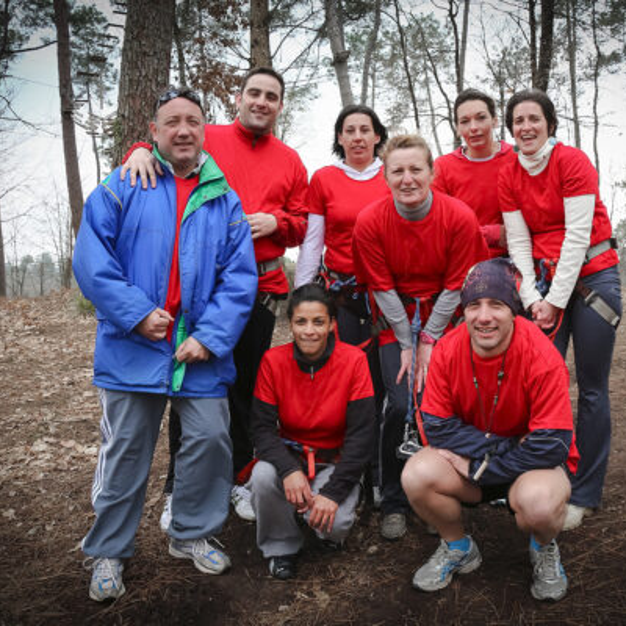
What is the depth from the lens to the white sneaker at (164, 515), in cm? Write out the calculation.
Edges: (170, 494), (162, 532)
Physical size across the line of sight ~ 25.7 cm
Size in pixels = sqrt((170 - 162)**2 + (532 - 494)**2) = 39 px
Focal length ~ 490 px
Distance from the camera = focal length * physical size / size in pixels = 490 * 25.7 / 39 = 322.9 cm
